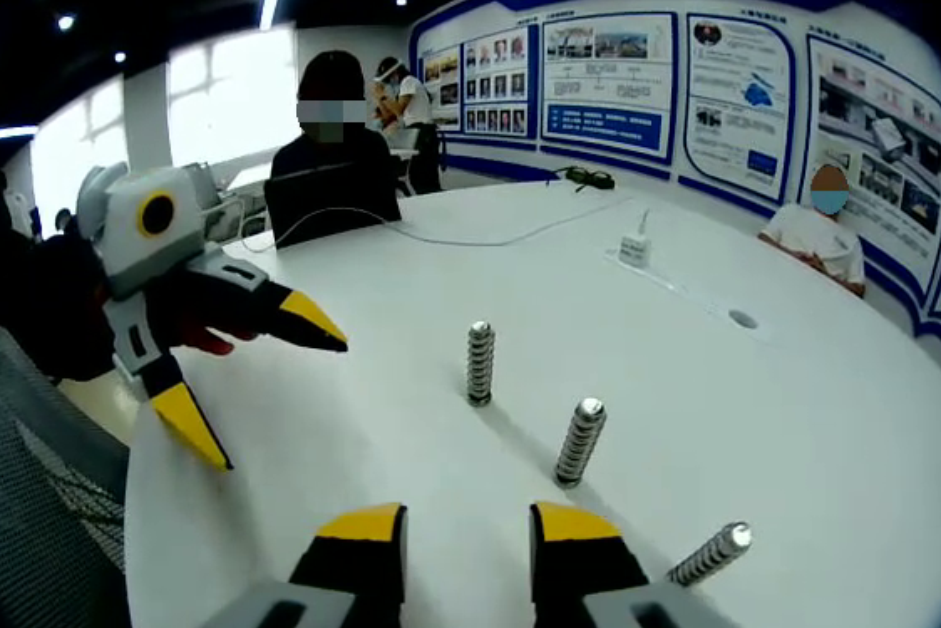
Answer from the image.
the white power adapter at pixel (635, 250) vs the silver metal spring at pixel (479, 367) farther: The white power adapter
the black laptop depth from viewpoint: 505 mm
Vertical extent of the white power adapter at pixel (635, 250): 43 mm
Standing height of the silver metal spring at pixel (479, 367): 56 mm
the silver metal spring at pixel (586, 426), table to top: 58 mm
